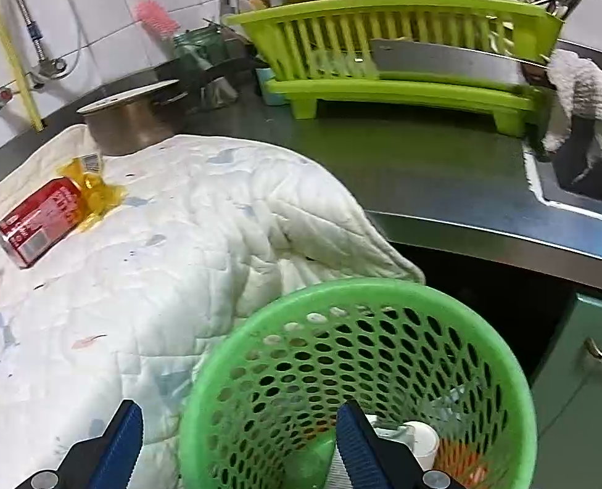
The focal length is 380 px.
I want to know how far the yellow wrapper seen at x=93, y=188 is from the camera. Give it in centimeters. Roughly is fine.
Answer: 39 cm, roughly.
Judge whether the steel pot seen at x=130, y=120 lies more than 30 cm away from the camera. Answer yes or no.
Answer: yes
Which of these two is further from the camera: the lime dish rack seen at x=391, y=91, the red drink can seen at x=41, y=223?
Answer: The lime dish rack, I'd say.
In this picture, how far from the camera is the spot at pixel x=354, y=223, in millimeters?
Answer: Its depth is about 342 mm.
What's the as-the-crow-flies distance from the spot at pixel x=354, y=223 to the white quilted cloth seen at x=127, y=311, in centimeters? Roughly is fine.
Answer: Estimated: 21 cm.
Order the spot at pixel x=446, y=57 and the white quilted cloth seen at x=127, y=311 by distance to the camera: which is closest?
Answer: Should be the white quilted cloth seen at x=127, y=311.
